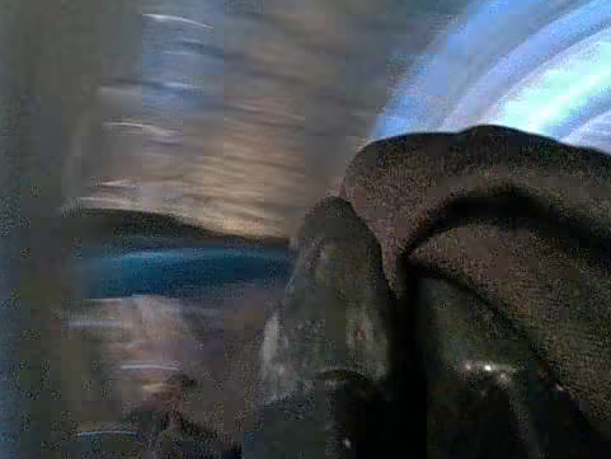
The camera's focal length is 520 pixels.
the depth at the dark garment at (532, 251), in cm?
6.3 centimeters, roughly.
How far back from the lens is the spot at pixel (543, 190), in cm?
The spot at pixel (543, 190) sits about 6.5 centimeters away.
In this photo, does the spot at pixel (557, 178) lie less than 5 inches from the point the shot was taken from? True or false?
True
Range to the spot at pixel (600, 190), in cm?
Roughly 6.4 centimeters.
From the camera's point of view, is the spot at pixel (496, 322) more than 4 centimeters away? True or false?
True
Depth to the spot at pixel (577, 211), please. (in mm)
Somewhere near 64 millimeters.
